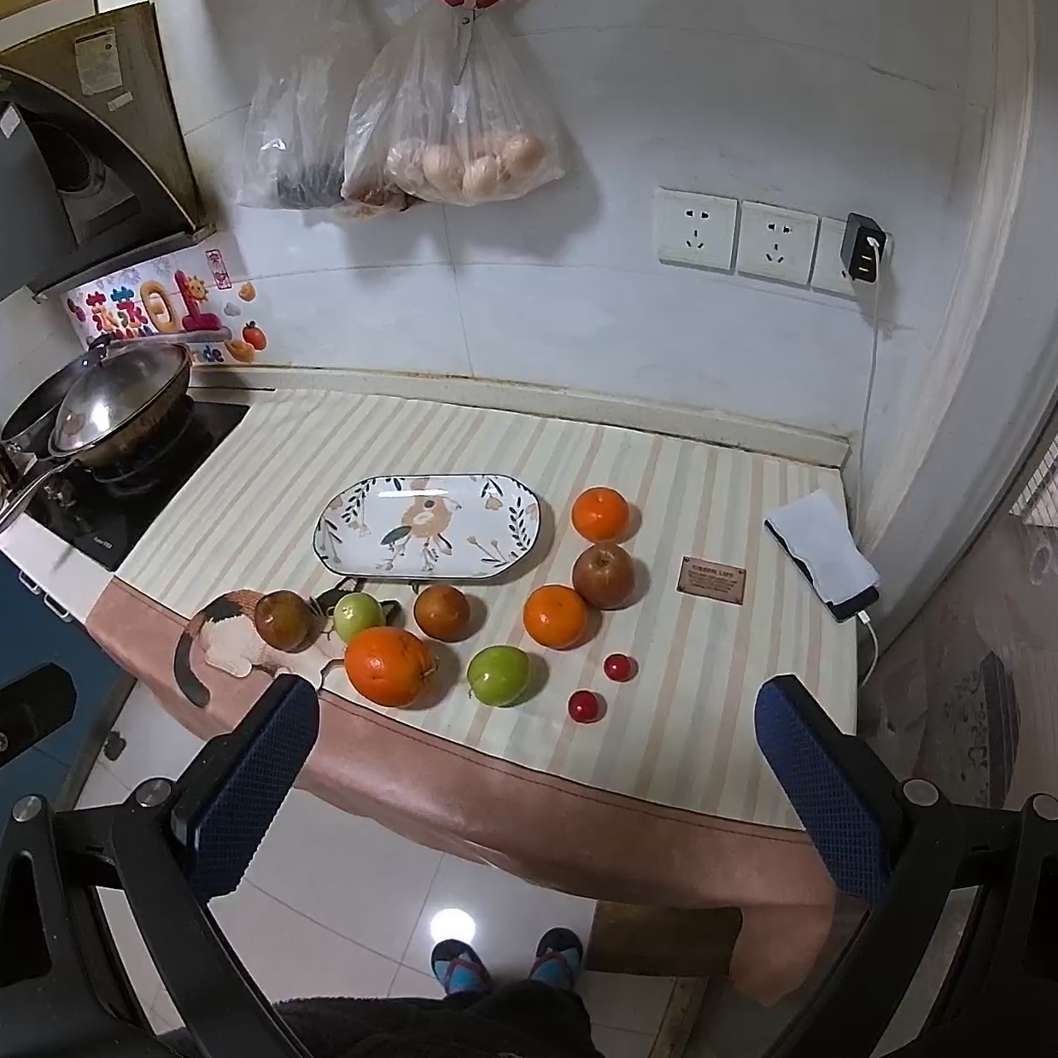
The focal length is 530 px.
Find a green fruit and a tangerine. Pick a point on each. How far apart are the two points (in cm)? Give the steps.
Green fruit: pixel (499, 670), depth ≈ 45.2 cm
Tangerine: pixel (556, 612), depth ≈ 49.2 cm
Offset across the image ≈ 6.9 cm
Depth offset = 49.2 - 45.2 = 4.0 cm
Total distance = √(offset across the image² + depth offset²) = √(6.9² + 4.0²) = 8.0 cm
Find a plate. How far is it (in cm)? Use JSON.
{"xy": [404, 528], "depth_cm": 62.7}
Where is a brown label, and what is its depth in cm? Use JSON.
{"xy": [703, 578], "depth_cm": 55.6}
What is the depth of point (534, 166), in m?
0.440
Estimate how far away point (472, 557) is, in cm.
58.9
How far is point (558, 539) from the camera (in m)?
0.608
